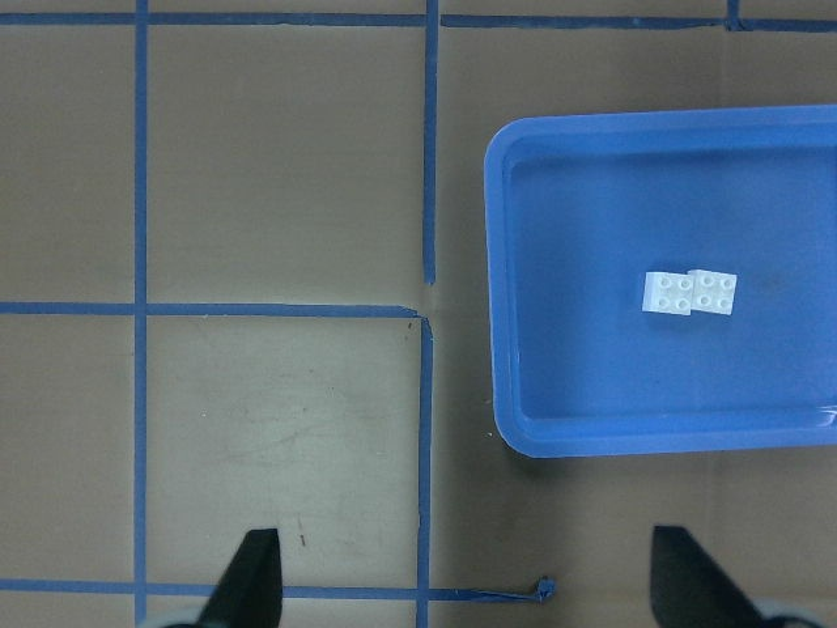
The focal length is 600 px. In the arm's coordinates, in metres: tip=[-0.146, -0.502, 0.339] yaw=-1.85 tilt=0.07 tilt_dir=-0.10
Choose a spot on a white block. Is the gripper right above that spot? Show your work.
White block: at (667, 295)
Where the gripper would land: (442, 371)
Offset right in the picture ≈ 0.179 m
Offset up in the picture ≈ 0.063 m
Picture right, in the arm's axes = (cos(yaw), sin(yaw)) = (cos(-1.85), sin(-1.85)) = (-0.276, -0.961)
Picture up, in the arm's axes = (-sin(yaw), cos(yaw)) = (0.961, -0.276)
Move = offset right · picture right + offset up · picture up = 0.179 · (-0.276, -0.961) + 0.063 · (0.961, -0.276) = (0.011, -0.189) m
Goal = tip + move = (-0.146, -0.502) + (0.011, -0.189) = (-0.135, -0.691) m
Distance to move = √(0.011² + (-0.189)²) = 0.189 m
Lined up (within 0.02 m)? 0.189 ≥ 0.02, so no
